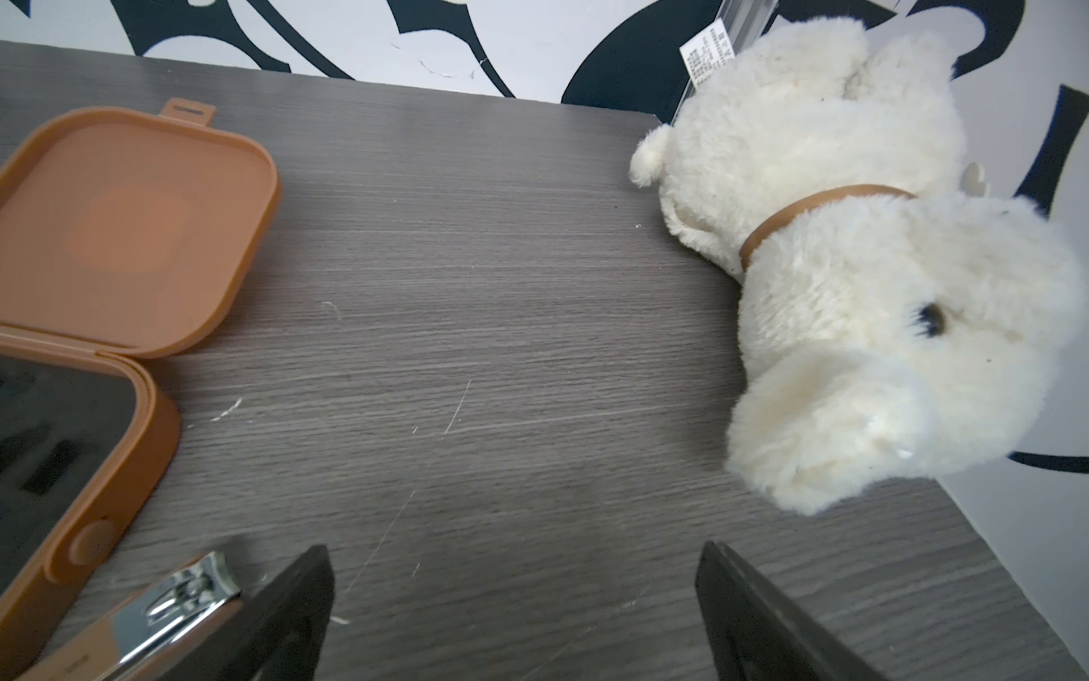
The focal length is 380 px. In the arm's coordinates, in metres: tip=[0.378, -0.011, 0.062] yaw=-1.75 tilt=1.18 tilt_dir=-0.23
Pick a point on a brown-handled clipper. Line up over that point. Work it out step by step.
Brown-handled clipper: at (165, 608)
Going straight down, the gripper lands at: (515, 597)
Gap right in the picture ≈ -0.104 m
Gap up in the picture ≈ -0.008 m
Picture right, in the arm's axes = (cos(yaw), sin(yaw)) = (cos(-1.75), sin(-1.75)) = (-0.178, -0.984)
Picture up, in the arm's axes = (-sin(yaw), cos(yaw)) = (0.984, -0.178)
Move = gap right * picture right + gap up * picture up = -0.104 * (-0.178, -0.984) + (-0.008) * (0.984, -0.178) = (0.011, 0.104) m
Target = tip + move = (0.378, -0.011) + (0.011, 0.104) = (0.389, 0.093) m
Length of the move = sqrt(0.011^2 + 0.104^2) = 0.105 m
Lined up before the move (within 0.02 m)? 0.105 >= 0.02, so no
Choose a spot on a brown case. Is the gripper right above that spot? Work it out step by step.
Brown case: at (117, 236)
Going straight down, the gripper lands at: (515, 597)
Gap right in the picture ≈ -0.175 m
Gap up in the picture ≈ 0.110 m
Picture right, in the arm's axes = (cos(yaw), sin(yaw)) = (cos(-1.75), sin(-1.75)) = (-0.178, -0.984)
Picture up, in the arm's axes = (-sin(yaw), cos(yaw)) = (0.984, -0.178)
Move = gap right * picture right + gap up * picture up = -0.175 * (-0.178, -0.984) + 0.110 * (0.984, -0.178) = (0.139, 0.153) m
Target = tip + move = (0.378, -0.011) + (0.139, 0.153) = (0.517, 0.142) m
Length of the move = sqrt(0.139^2 + 0.153^2) = 0.207 m
Lined up (within 0.02 m)? 0.207 >= 0.02, so no
